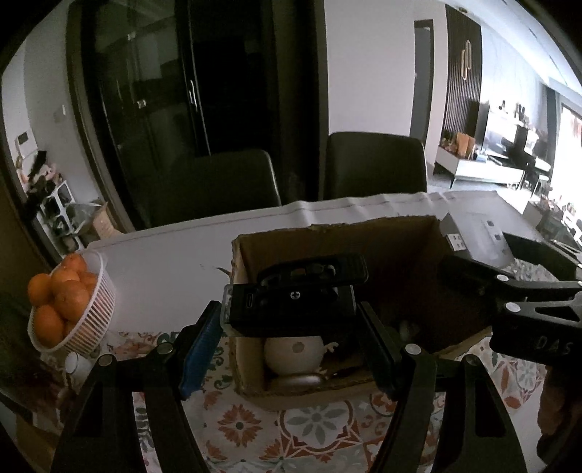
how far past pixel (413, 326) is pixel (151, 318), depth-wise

Around 0.064 m

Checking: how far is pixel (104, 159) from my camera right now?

Around 1.066 m

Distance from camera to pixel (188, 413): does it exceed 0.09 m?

Yes

